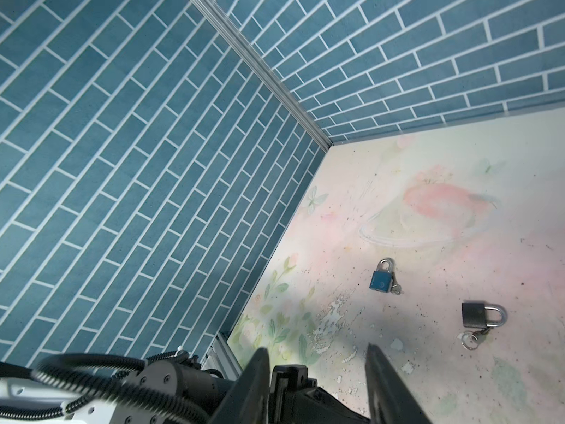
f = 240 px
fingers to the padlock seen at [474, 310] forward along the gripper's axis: 7.5 in
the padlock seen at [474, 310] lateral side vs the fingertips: Right
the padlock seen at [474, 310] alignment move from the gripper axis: 9.2 in to the right, then 6.8 in down
